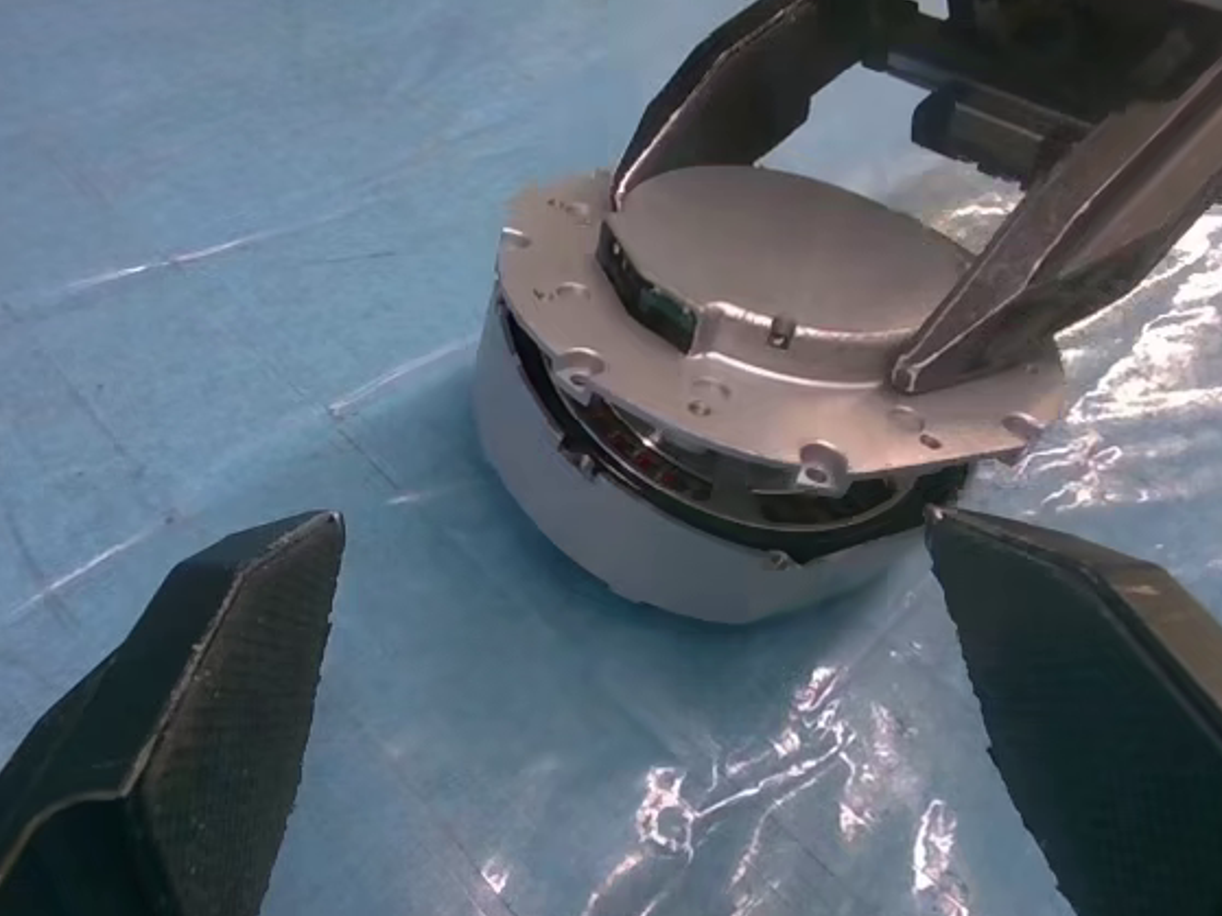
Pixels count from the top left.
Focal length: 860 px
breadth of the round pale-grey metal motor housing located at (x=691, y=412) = 7.8 centimetres
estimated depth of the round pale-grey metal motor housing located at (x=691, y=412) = 11.2 centimetres
